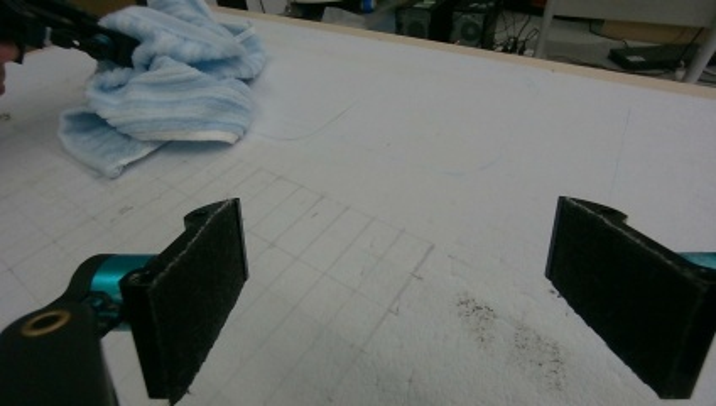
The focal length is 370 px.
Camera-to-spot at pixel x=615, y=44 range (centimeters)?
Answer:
197.1
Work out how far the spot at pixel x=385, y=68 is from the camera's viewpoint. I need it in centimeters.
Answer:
38.2
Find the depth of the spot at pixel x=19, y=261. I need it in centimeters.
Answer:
21.1
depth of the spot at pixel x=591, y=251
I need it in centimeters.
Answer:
8.2
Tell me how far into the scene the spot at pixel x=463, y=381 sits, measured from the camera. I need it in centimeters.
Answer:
14.9
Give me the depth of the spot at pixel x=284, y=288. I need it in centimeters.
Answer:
18.8
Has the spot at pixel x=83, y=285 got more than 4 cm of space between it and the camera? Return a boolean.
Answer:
true
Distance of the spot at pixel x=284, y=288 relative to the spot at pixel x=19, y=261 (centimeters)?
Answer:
16.0
